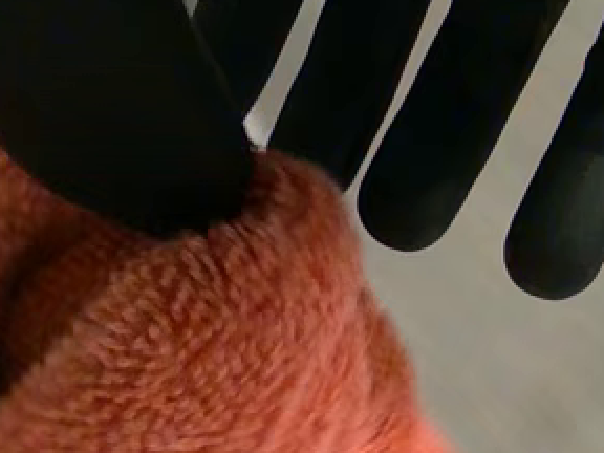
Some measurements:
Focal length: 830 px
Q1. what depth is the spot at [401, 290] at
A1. Maybe 72.0 cm.

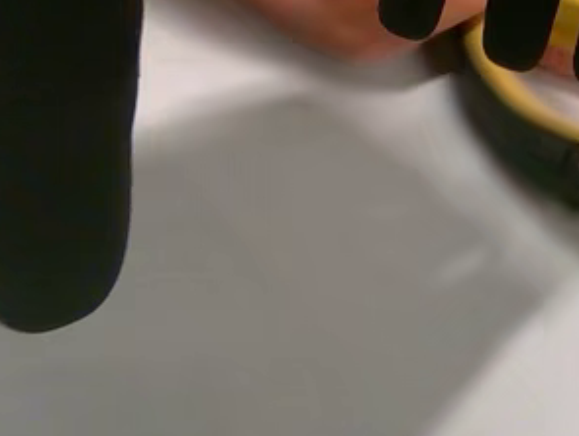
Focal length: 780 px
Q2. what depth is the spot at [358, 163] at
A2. Maybe 20.0 cm.

